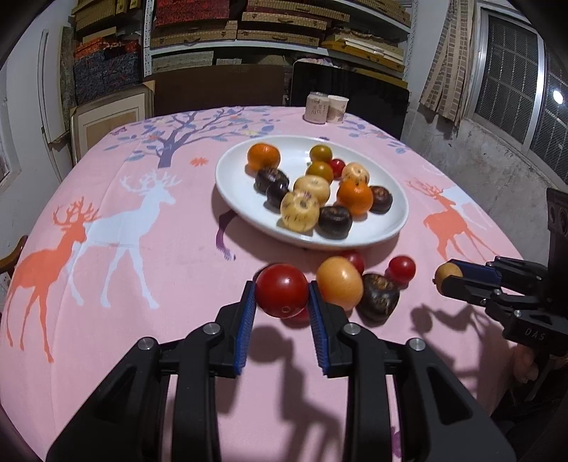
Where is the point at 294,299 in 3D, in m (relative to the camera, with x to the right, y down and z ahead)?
(0.007, 0.033, 0.108)

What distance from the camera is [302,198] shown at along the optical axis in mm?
210

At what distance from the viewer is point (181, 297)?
0.167 metres

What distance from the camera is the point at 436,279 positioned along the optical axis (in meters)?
0.143

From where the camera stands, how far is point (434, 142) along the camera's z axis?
4.214ft

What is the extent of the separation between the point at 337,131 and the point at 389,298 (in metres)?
0.511

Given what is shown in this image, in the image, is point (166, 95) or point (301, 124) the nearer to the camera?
point (301, 124)

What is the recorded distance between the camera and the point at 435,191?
368 millimetres

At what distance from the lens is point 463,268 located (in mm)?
143

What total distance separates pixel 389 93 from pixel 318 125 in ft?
4.219

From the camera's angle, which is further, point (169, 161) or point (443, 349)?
point (169, 161)

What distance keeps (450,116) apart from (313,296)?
5.376ft

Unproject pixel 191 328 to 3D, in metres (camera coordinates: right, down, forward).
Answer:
(-0.069, 0.073, 0.149)

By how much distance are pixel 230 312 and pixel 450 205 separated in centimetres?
44.8

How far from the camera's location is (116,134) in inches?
17.33

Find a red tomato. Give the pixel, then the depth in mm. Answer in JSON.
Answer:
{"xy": [282, 290], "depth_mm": 108}

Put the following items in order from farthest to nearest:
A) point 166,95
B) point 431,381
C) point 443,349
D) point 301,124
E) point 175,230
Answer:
point 166,95
point 301,124
point 175,230
point 443,349
point 431,381

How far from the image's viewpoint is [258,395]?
4.72 inches
